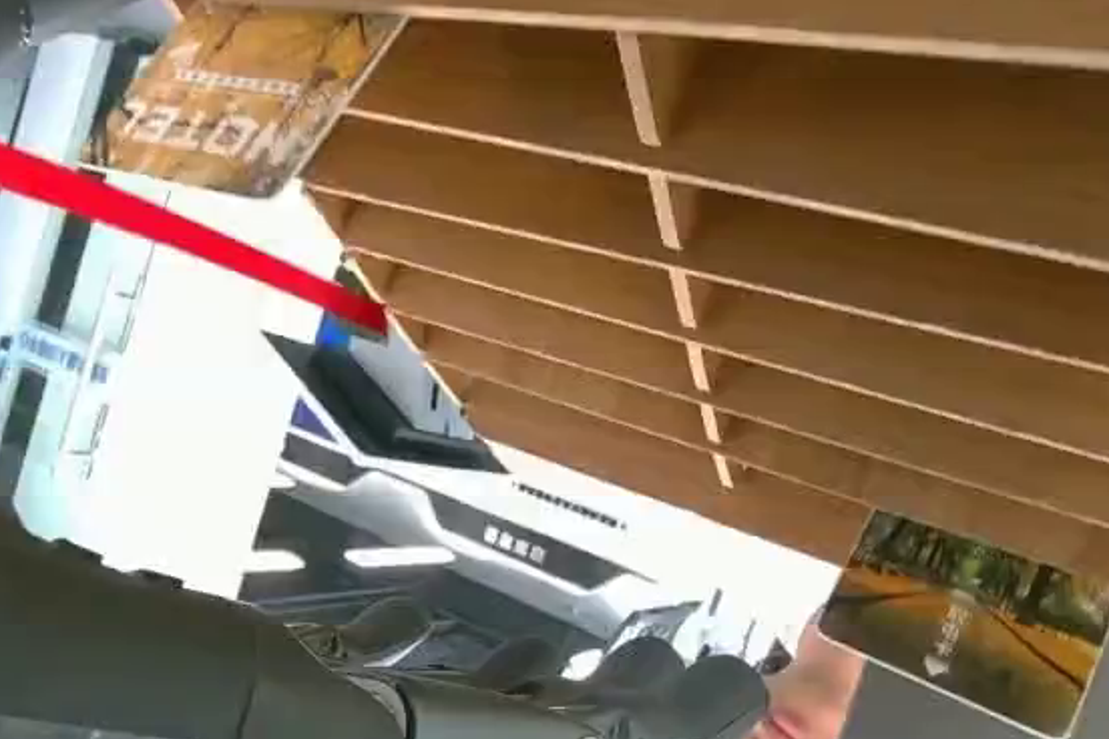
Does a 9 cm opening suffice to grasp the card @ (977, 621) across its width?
yes
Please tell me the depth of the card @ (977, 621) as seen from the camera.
Depth: 19.9 cm.
